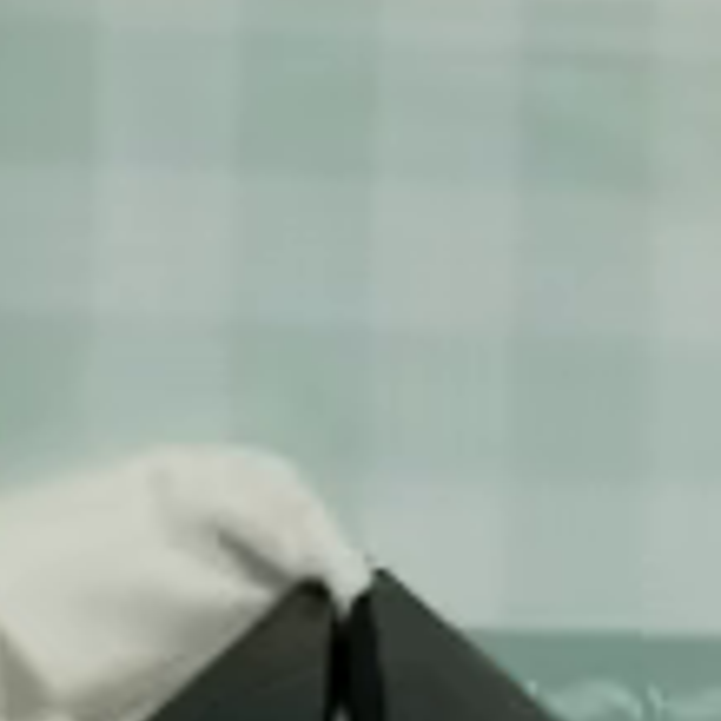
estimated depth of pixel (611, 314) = 43.8 cm
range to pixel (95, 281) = 42.4 cm
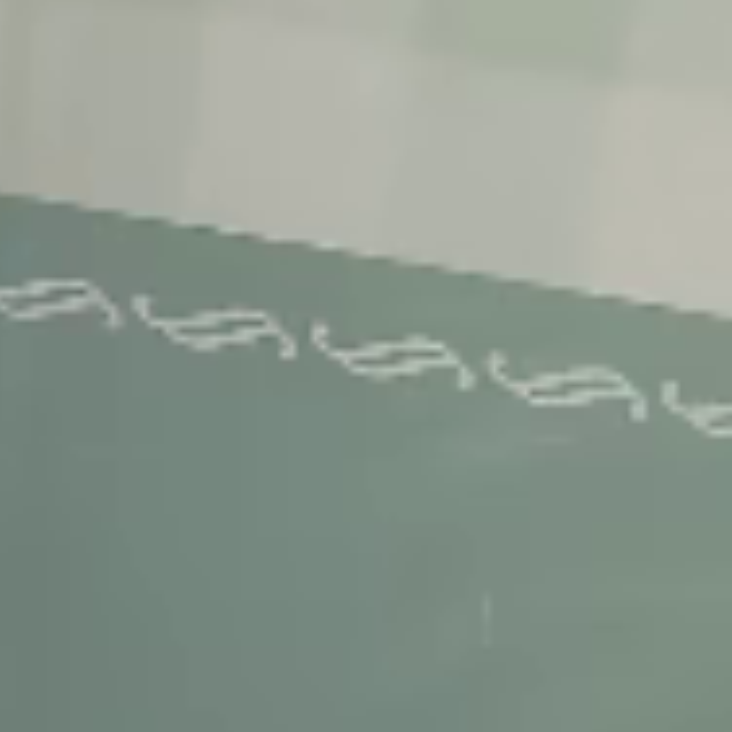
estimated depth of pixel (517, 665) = 36.8 cm
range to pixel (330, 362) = 35.9 cm
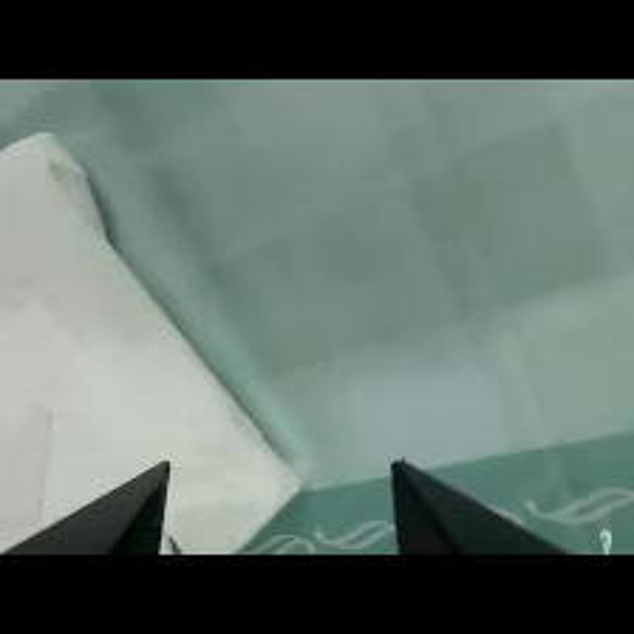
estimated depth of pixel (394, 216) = 18.2 cm
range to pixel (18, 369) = 25.7 cm
